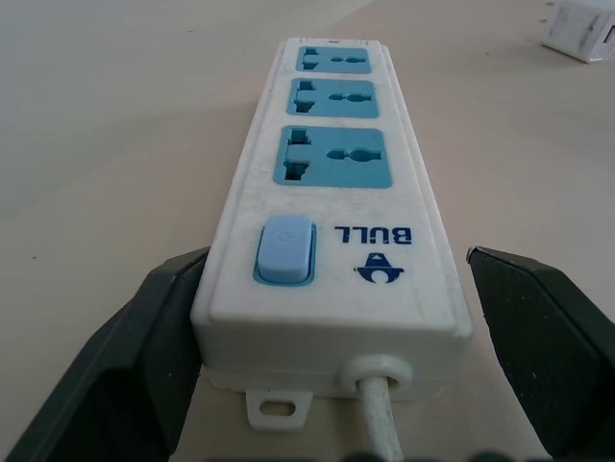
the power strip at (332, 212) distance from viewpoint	91 mm
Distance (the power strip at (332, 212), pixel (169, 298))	42 mm
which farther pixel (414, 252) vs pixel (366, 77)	Pixel (366, 77)
